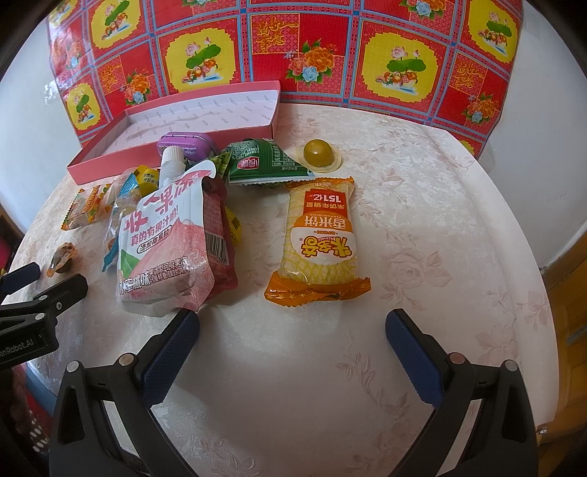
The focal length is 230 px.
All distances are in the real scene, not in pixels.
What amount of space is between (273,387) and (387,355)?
0.060 m

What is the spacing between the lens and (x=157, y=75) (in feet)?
0.764

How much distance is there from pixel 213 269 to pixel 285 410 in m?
0.073

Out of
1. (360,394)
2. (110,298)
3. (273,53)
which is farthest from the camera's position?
(273,53)

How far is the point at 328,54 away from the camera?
0.738ft

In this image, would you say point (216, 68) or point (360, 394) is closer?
point (360, 394)

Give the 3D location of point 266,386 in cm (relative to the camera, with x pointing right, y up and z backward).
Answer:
(-1.3, -6.7, -9.2)

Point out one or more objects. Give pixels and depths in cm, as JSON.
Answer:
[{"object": "yellow rice cracker pack", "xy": [318, 242], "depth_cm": 11.4}, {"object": "drink pouch", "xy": [169, 242], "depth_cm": 8.8}, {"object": "round jelly", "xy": [318, 152], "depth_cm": 17.8}, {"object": "purple tin", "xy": [185, 141], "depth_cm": 13.4}, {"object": "green packet", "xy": [264, 163], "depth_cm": 13.8}]

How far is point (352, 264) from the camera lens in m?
0.110

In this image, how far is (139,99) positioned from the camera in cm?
26.2

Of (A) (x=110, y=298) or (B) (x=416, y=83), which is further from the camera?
(B) (x=416, y=83)

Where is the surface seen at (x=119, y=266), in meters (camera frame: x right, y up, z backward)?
(-0.092, -0.011, -0.092)

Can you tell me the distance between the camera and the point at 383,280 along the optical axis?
0.412 ft

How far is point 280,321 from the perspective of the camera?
0.366ft

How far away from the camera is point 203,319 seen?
0.110 metres

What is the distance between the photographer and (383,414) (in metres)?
0.082

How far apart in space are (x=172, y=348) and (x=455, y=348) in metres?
0.147

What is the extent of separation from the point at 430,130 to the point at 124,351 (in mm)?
435
